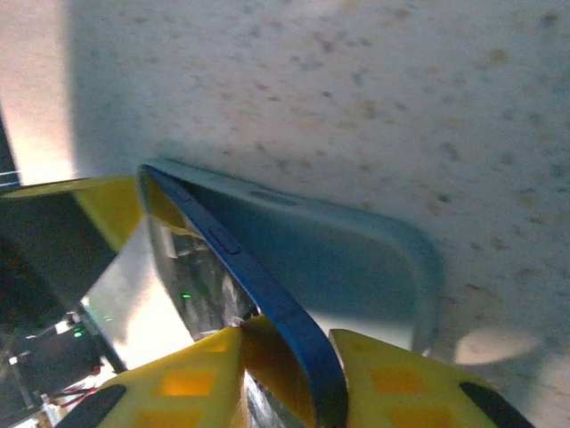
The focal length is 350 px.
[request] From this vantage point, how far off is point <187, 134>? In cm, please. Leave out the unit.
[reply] 15.1
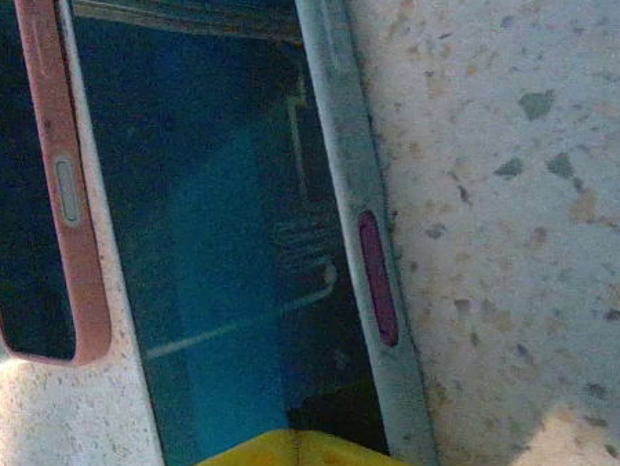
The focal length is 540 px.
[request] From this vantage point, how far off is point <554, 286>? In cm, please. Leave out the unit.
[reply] 7.3
